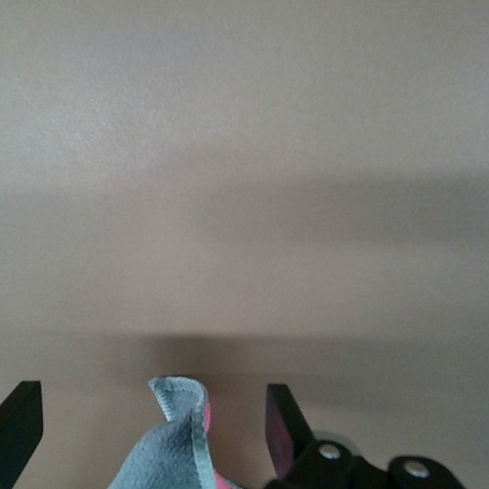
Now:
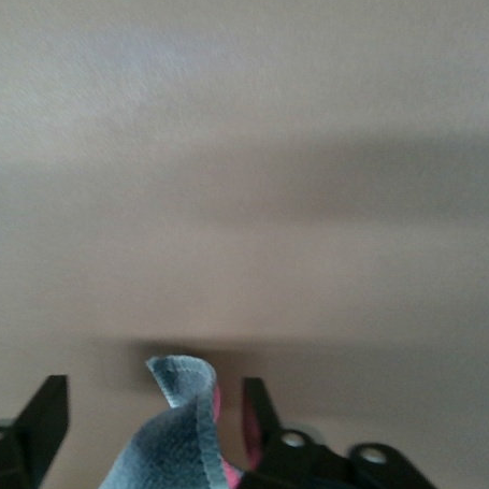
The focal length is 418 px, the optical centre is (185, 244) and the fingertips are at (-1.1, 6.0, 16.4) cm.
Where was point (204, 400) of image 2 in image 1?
[198, 412]
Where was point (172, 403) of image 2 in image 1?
[169, 418]
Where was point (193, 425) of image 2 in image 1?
[189, 434]
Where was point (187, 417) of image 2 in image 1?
[183, 428]
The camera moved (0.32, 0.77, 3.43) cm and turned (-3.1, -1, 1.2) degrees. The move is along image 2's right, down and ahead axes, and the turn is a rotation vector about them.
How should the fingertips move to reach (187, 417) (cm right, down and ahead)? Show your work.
Match in image 1: (183, 428)
Lens distortion: small
Without the rotation = (183, 428) rotated by (3.1, 1, -1.2) degrees = (194, 402)
Shift in y = 402 − 417 = -15 px
Pixels from centre = 402 − 244 = 158 px
Depth = (focal length × move down − pixels from centre × move ahead) / shift = (418 × 0.77 − 158 × 3.43) / (-15) = (321.86 − 541.94) / (-15) = -220.08 / (-15) = 14.7 cm
Right of the camera = (x − centre x) × depth / focal length = (187 − 185) × 14.7 / 418 = 0.1 cm
Down from the camera = (y − centre y) × depth / focal length = (417 − 244) × 14.7 / 418 = 6.1 cm
From the fingertips = (right, down, depth) − fingertips = (0.1, 6.1, 14.7) − (-1.1, 6.0, 16.4) = (1.2, 0.1, -1.7) cm
Between the fingers? yes
